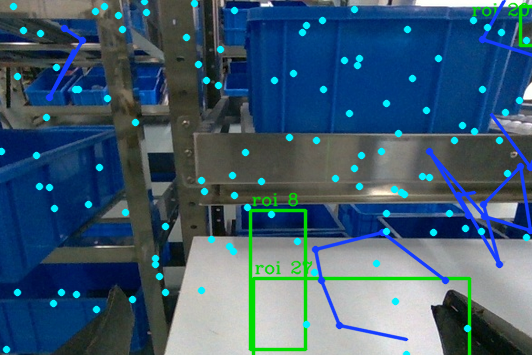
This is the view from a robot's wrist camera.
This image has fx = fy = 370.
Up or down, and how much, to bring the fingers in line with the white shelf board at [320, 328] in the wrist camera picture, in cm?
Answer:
25.8 cm down.
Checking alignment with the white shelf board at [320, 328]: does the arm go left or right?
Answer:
Right.
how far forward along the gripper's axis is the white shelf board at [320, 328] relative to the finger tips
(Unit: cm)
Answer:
24.0 cm.
